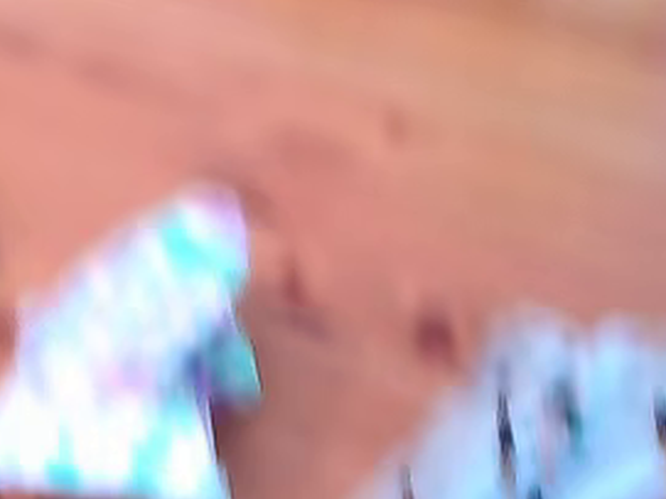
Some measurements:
Q: How far into the scene is the surface at x=84, y=114, counting from the camera? Round it.
A: 56cm
Q: If you measured straight from the surface at x=84, y=114 to the surface at x=288, y=473 with a ruler, what would you get? Round it.
A: 25cm
Q: Could you estimate how far the surface at x=384, y=200 is from the camera? Round it.
A: 51cm
